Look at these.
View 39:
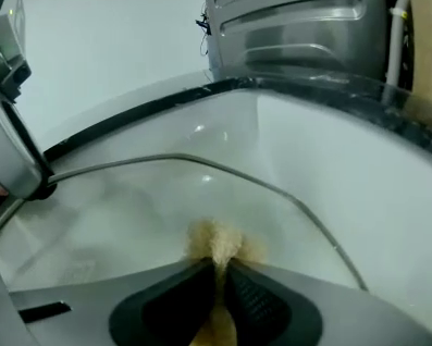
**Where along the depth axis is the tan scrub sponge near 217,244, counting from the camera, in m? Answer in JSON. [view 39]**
{"result_m": 0.109}

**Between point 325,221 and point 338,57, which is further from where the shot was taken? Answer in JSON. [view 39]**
{"result": "point 338,57"}

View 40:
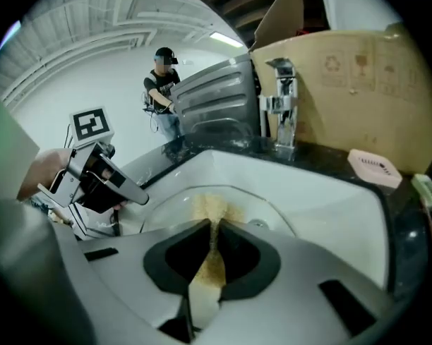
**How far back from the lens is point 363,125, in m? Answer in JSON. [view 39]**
{"result_m": 0.089}

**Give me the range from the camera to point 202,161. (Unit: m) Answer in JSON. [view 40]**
{"result_m": 0.334}

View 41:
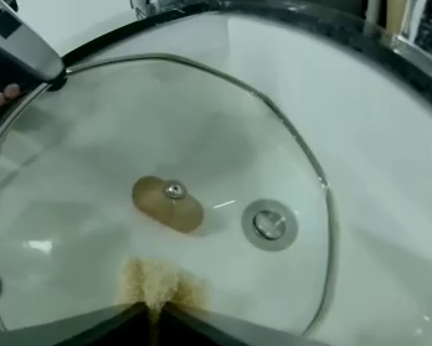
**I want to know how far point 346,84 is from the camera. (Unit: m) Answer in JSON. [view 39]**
{"result_m": 0.109}

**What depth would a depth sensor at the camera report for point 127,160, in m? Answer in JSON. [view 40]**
{"result_m": 1.561}

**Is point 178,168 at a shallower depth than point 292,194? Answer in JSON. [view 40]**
{"result": false}

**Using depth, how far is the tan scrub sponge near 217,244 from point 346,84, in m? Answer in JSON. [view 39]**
{"result_m": 0.168}

